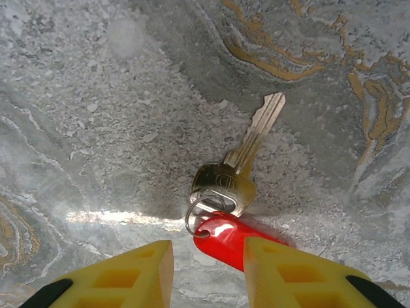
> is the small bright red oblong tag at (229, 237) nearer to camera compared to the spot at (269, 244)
no
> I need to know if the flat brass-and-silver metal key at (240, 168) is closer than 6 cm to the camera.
no
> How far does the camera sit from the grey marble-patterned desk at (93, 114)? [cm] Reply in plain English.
I'd say 9.2 cm.
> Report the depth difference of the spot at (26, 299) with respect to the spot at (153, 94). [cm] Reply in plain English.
The gap is 3.1 cm.
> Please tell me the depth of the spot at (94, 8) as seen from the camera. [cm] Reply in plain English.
About 8.1 cm from the camera.
